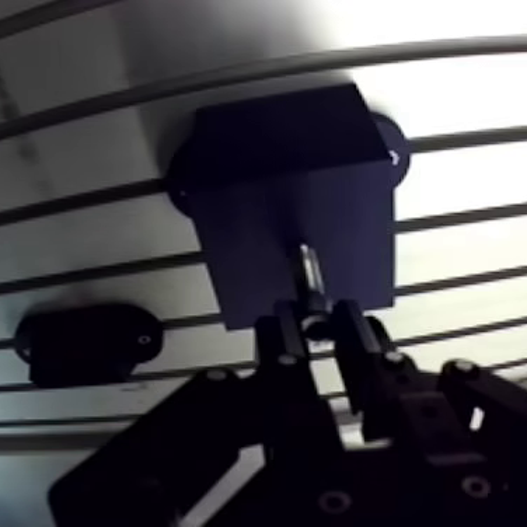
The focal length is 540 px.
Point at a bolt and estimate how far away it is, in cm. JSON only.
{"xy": [307, 269], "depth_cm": 19.1}
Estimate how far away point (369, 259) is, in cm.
20.6
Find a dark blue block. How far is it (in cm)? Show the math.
Position in the image: (282, 168)
Edge pixels: (192, 221), (394, 191)
Span in pixels = sqrt((394 - 192)^2 + (221 - 191)^2) = 204 px
Actual span ≈ 7.4 cm
Depth = focal length * actual span / span in pixels = 540 * 7.4 / 204 = 19.6 cm
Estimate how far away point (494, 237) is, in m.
0.28
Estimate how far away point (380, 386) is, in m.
0.13
